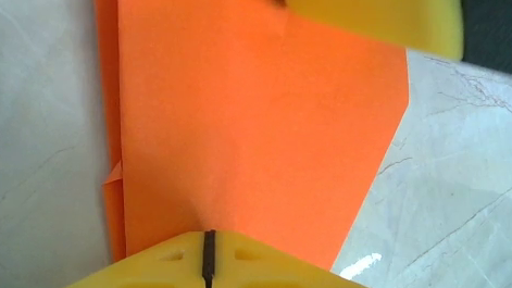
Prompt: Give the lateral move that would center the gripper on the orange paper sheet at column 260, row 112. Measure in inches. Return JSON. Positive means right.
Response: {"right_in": 0.5}

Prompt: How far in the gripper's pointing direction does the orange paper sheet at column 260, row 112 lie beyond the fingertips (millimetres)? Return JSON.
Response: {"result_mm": 21}

